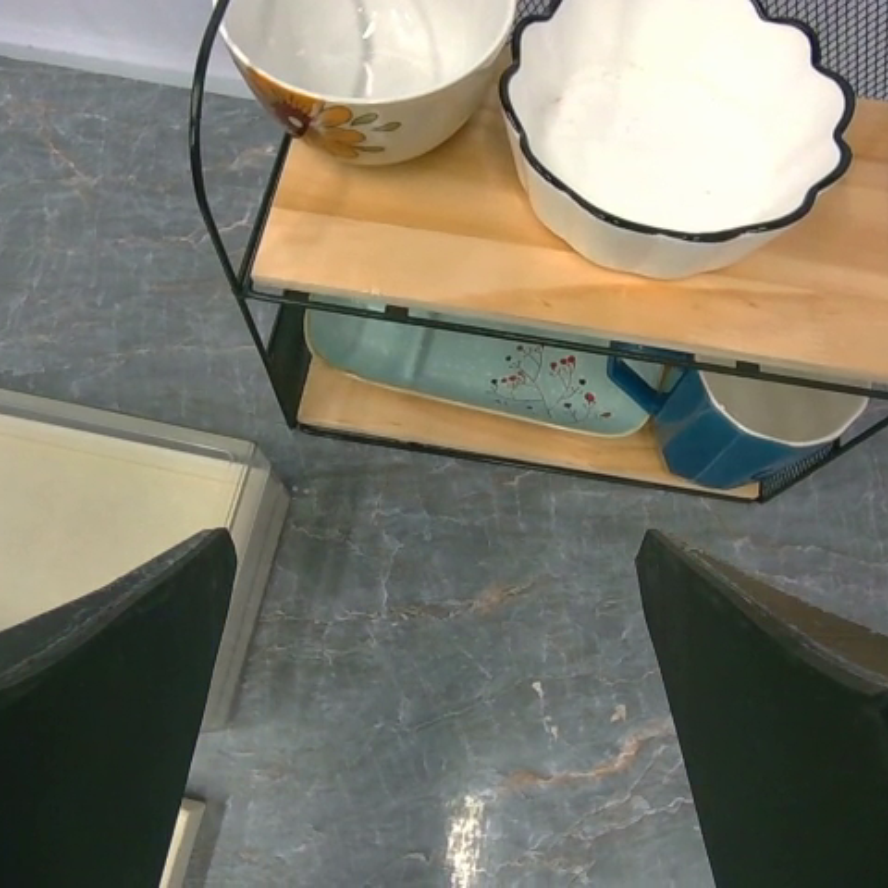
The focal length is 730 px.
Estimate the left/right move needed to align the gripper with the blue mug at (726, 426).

right: 13.4 cm

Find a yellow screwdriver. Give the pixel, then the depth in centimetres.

This photo doesn't show any yellow screwdriver.

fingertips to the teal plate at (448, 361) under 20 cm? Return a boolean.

false

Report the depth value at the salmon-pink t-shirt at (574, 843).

I can't answer that: there isn't a salmon-pink t-shirt in the photo.

